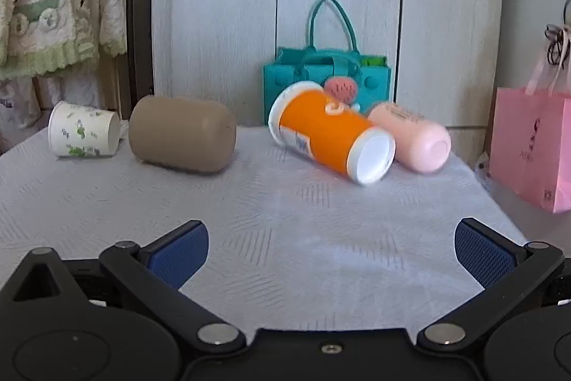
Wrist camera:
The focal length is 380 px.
**How wide is the orange cup seen at x=306, y=119, for grasping purposes? Reply in plain English.**
The orange cup seen at x=306, y=119 has a width of 0.07 m.

**Along whichever side is longest, how long is the orange cup seen at x=306, y=119? Reply in plain English.**
The overall length of the orange cup seen at x=306, y=119 works out to 0.15 m.

**farther from camera: the pink bottle or the teal bag seen at x=309, y=64? Reply in plain English.**
Between the pink bottle and the teal bag seen at x=309, y=64, the greater distance from the camera belongs to the teal bag.

